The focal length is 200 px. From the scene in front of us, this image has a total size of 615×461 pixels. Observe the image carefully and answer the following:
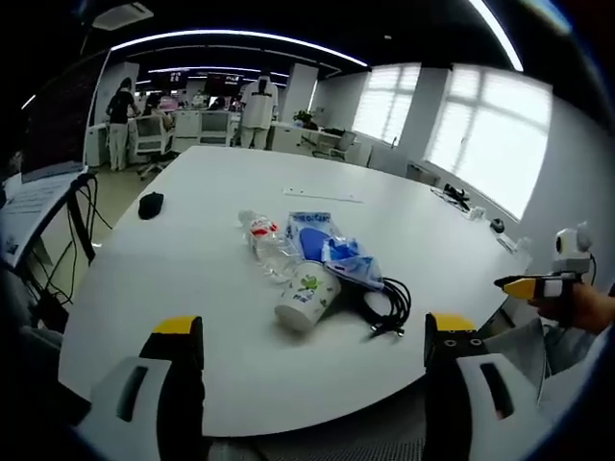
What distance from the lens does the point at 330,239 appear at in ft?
1.299

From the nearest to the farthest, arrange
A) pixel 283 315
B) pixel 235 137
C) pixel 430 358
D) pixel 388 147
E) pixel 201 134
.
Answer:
pixel 430 358 < pixel 283 315 < pixel 201 134 < pixel 235 137 < pixel 388 147

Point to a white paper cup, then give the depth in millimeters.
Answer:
(307,299), 235 millimeters

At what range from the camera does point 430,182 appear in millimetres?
2379

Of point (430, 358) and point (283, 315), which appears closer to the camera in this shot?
point (430, 358)

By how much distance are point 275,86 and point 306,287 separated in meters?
2.950

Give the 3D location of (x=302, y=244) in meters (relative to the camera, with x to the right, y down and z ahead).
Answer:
(-0.023, 0.032, 0.405)

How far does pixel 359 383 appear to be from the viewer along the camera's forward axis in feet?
0.638

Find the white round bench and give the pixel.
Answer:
(193,279)

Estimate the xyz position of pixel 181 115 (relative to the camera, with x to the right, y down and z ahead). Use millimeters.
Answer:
(-3191, -2715, 3526)

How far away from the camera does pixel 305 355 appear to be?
0.219m

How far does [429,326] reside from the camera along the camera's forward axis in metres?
0.088

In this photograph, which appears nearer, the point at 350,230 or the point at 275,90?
the point at 350,230

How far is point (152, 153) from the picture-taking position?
6.297 feet

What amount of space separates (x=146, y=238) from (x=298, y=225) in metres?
0.337

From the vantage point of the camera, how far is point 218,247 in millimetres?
346

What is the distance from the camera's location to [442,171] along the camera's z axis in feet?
7.916

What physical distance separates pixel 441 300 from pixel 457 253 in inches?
13.11

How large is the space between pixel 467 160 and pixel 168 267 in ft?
9.983
